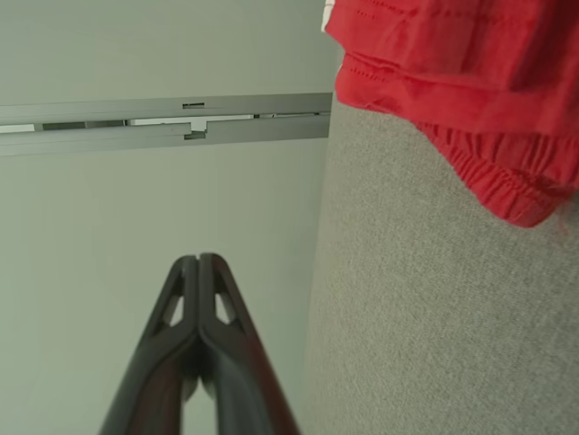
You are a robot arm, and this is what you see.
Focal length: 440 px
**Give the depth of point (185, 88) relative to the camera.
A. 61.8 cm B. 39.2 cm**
A

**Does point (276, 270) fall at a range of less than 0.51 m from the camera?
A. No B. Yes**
A

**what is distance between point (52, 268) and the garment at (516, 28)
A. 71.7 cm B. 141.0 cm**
A

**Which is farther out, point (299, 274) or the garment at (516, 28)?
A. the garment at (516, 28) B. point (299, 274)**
B

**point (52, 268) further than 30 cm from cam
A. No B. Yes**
B

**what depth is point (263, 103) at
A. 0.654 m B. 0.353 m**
A

